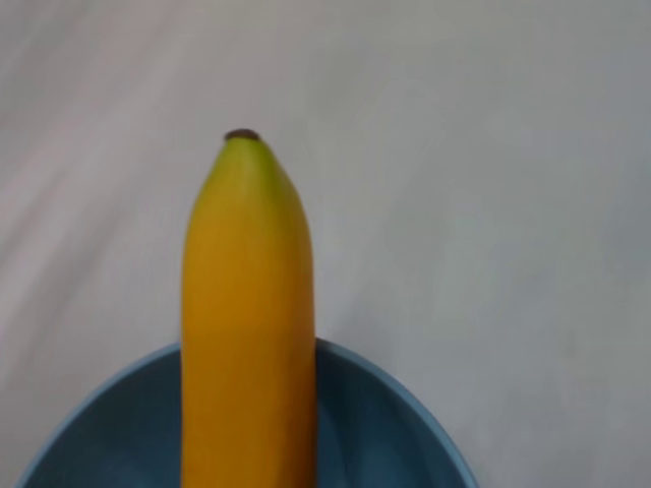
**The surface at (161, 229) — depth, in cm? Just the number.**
30.8

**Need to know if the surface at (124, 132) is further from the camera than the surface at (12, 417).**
yes

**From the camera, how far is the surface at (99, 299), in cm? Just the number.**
30.1

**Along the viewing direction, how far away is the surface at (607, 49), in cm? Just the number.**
29.2

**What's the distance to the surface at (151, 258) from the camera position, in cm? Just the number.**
30.3

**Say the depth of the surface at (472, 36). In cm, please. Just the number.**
31.4

